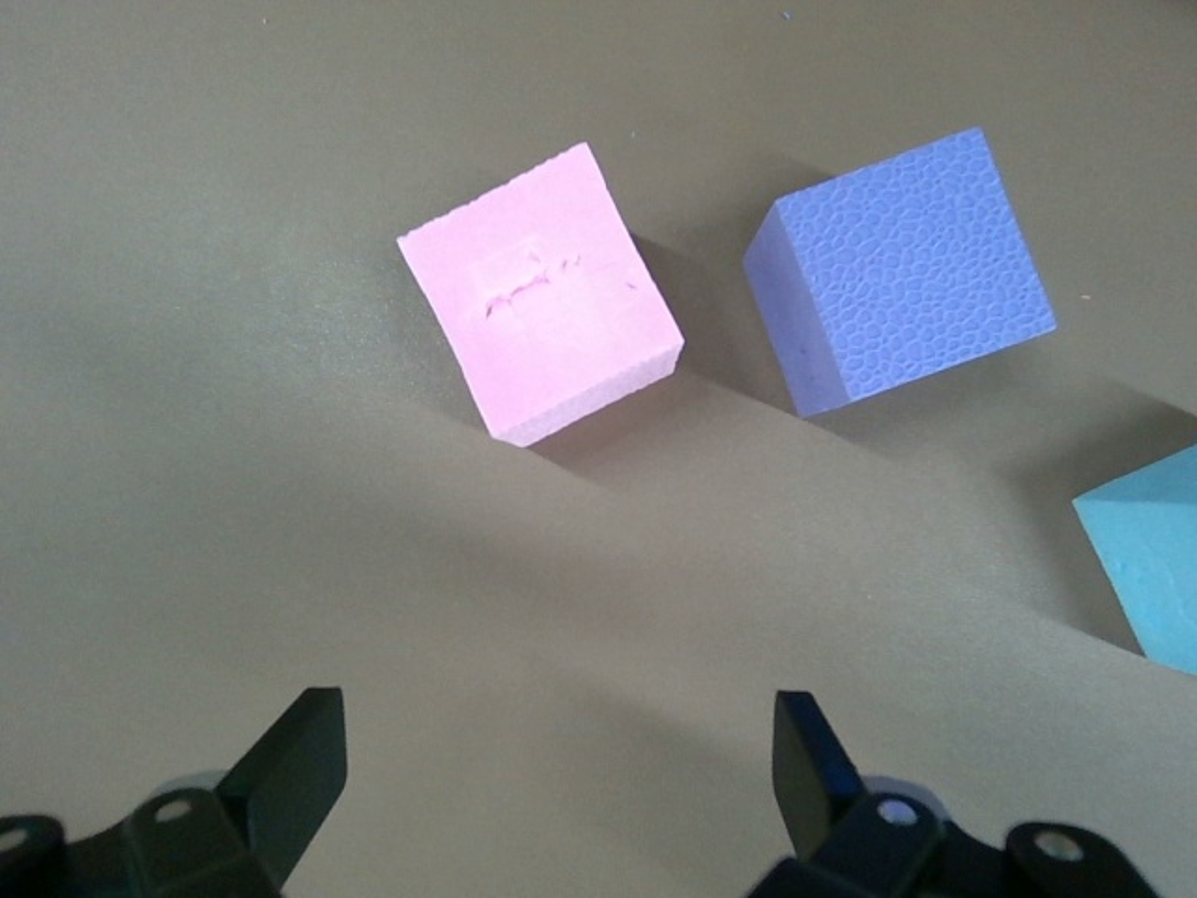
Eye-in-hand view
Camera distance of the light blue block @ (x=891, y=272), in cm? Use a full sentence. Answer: In this image, the depth of the light blue block @ (x=891, y=272) is roughly 19.6 cm.
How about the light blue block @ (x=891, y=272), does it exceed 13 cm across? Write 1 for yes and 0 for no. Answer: 0
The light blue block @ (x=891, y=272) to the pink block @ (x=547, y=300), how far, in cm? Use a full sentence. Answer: The actual distance between the light blue block @ (x=891, y=272) and the pink block @ (x=547, y=300) is close to 9.4 cm.
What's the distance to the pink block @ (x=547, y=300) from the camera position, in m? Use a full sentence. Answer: Measured from the camera, the pink block @ (x=547, y=300) is 0.200 m away.
